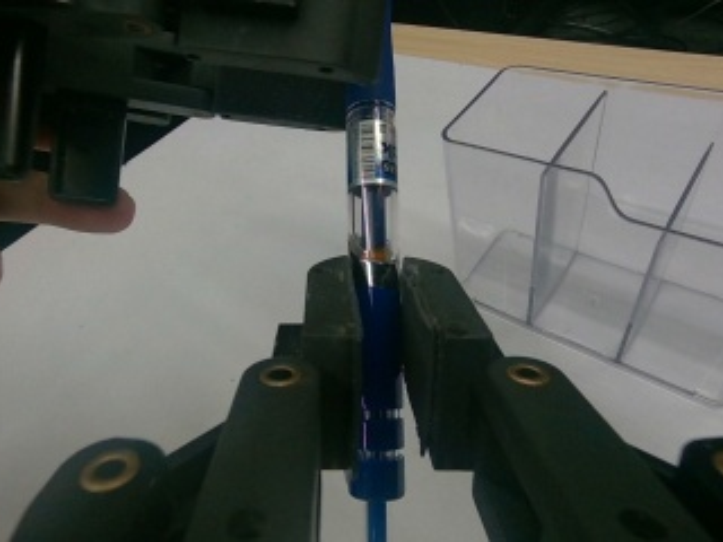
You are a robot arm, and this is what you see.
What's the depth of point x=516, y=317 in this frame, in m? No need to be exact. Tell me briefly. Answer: Roughly 0.25 m from the viewpoint.
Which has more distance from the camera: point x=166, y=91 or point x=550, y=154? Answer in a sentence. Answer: The more distant is point x=550, y=154.
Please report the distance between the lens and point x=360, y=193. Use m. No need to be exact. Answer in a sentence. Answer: The camera is 0.09 m from point x=360, y=193.
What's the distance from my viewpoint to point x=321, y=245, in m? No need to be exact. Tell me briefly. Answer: 0.31 m, roughly.
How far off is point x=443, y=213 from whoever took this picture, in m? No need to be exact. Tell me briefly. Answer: 0.31 m or so.
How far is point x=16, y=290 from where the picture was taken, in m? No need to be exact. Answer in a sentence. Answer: It's roughly 0.34 m from the lens.
